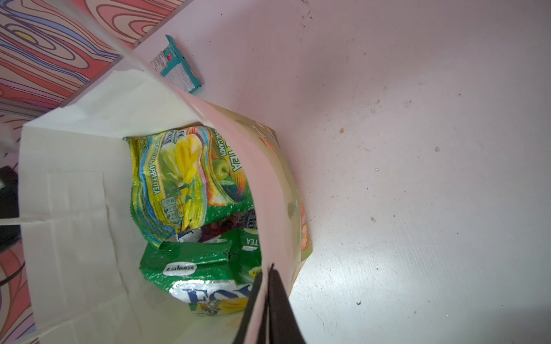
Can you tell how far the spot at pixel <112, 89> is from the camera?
approximately 0.130 m

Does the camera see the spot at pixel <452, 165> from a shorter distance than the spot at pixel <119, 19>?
yes

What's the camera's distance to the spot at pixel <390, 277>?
approximately 0.286 m

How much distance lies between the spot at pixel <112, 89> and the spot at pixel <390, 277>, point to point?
approximately 0.383 m

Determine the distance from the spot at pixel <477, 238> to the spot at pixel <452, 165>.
approximately 0.093 m

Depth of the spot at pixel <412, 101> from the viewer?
approximately 0.284 m

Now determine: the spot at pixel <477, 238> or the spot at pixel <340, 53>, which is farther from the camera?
the spot at pixel <340, 53>

